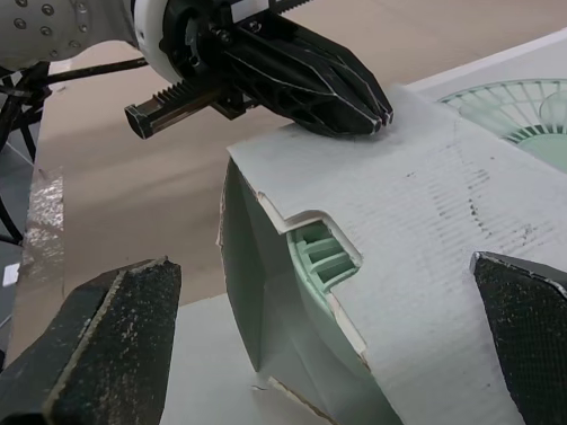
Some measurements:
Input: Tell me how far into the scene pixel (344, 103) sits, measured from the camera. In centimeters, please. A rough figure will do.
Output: 15 cm or so.
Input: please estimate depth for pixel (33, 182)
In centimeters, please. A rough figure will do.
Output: 34 cm, roughly.
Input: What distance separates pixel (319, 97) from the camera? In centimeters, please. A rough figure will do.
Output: Estimated at 16 cm.
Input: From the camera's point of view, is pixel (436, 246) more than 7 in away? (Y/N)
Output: N
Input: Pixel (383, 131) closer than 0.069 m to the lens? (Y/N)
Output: N
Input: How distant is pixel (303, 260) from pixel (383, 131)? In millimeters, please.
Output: Looks like 68 mm.
